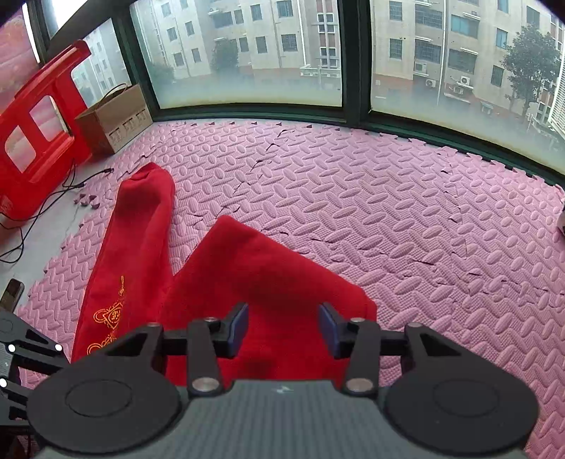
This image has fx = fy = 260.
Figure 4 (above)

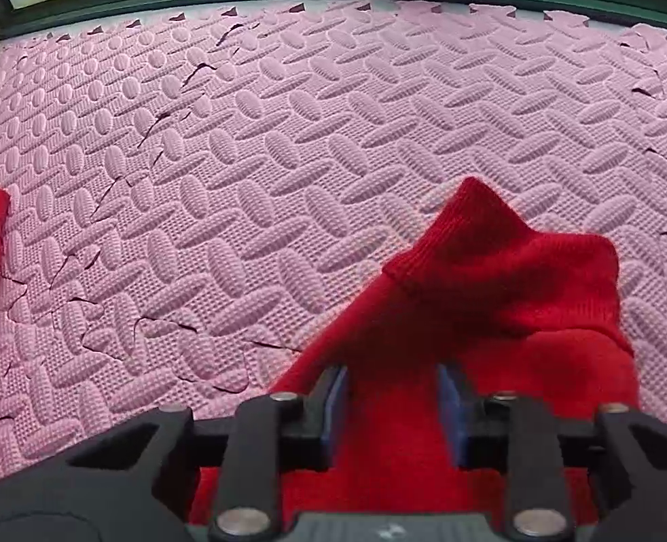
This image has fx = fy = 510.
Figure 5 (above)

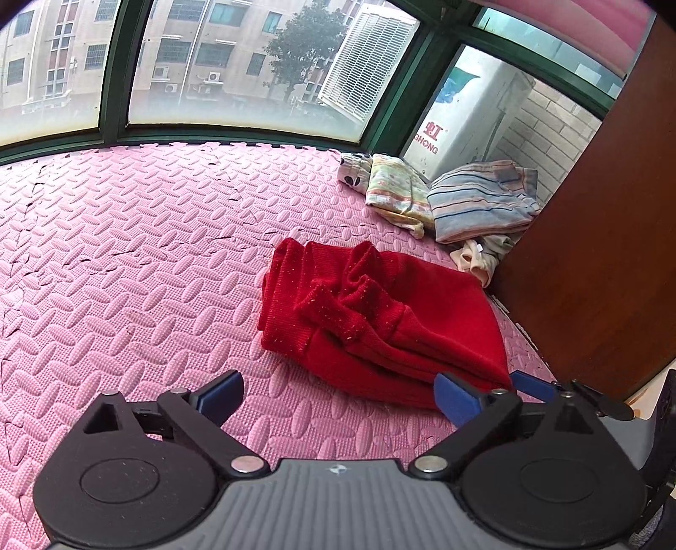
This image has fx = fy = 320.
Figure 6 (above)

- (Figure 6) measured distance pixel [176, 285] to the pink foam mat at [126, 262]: 64 millimeters
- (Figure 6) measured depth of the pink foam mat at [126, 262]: 259 millimeters
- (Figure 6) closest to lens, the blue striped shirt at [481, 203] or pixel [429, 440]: pixel [429, 440]
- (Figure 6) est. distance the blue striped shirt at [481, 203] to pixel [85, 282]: 567 millimeters
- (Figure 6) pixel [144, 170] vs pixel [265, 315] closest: pixel [265, 315]
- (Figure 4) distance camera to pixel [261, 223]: 312 millimeters
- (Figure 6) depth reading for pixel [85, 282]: 222 millimeters
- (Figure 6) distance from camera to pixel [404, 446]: 241 millimeters
